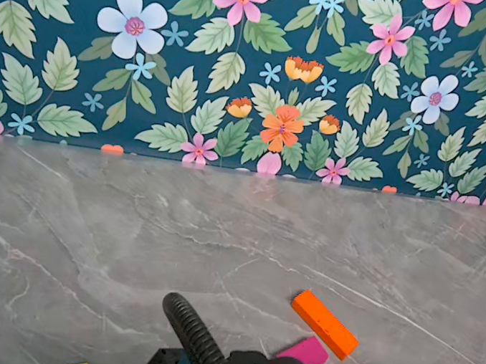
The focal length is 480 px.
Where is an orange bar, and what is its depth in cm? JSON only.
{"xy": [312, 311], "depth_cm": 59.3}
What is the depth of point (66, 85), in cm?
65.4
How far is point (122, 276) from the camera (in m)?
0.553
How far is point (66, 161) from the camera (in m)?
0.663
